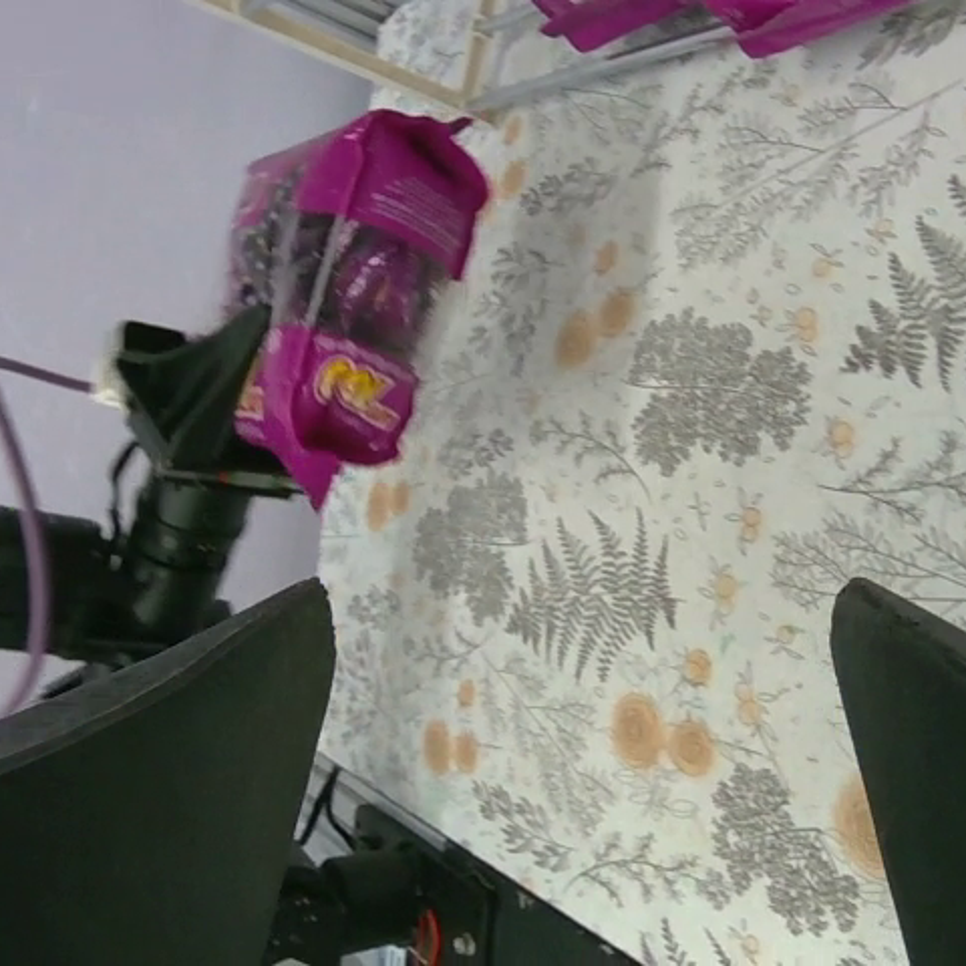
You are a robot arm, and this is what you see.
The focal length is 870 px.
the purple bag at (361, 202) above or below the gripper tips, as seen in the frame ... above
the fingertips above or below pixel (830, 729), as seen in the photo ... above
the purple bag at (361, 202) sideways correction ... 10cm left
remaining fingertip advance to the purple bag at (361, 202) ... 25cm
